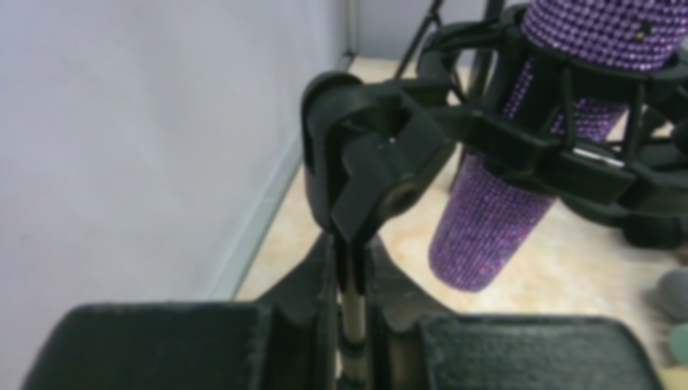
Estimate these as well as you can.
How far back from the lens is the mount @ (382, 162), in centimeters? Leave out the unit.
7.5

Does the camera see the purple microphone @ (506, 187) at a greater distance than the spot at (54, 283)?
Nope

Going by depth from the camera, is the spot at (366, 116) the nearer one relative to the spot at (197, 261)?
Yep

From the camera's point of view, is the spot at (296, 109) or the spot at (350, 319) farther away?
spot at (296, 109)

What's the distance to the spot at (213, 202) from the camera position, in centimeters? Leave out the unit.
38.1

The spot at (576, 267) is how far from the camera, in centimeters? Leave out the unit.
37.8

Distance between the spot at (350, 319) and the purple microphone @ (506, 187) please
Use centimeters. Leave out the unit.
7.1

